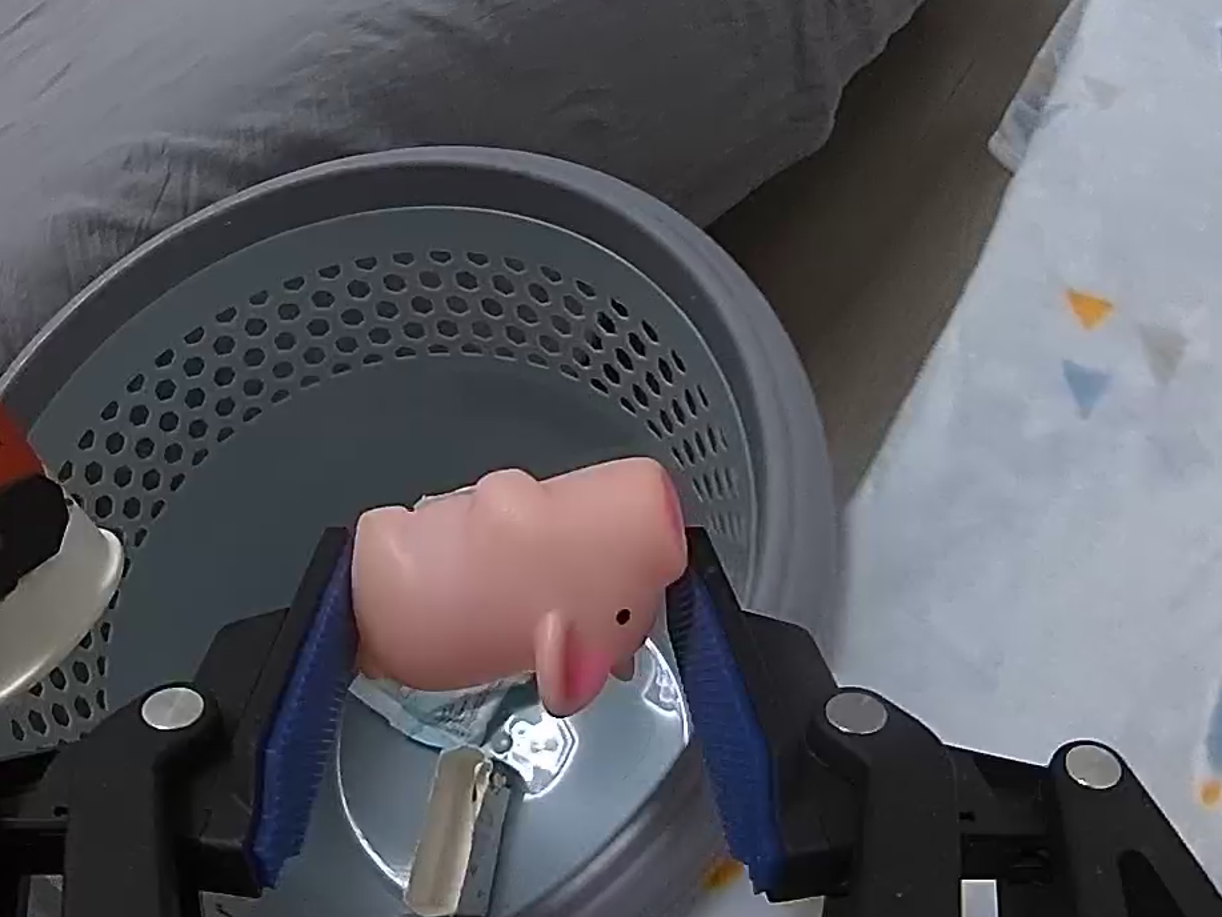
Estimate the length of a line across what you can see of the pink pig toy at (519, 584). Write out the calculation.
Real size: about 2.6 cm
Endpoints: (510, 469), (527, 669)
Size in the image = sqrt((527 - 510)^2 + (669 - 469)^2) = 201 px
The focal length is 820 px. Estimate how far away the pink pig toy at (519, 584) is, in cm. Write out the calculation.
Depth = focal length * real size / size in the image = 820 * 2.6 / 201 = 10.6 cm
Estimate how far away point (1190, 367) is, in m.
0.172
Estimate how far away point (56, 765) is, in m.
0.070
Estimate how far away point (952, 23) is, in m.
1.104
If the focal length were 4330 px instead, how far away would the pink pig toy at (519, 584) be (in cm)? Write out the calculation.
Depth = focal length * real size / size in the image = 4330 * 2.6 / 201 = 56.0 cm
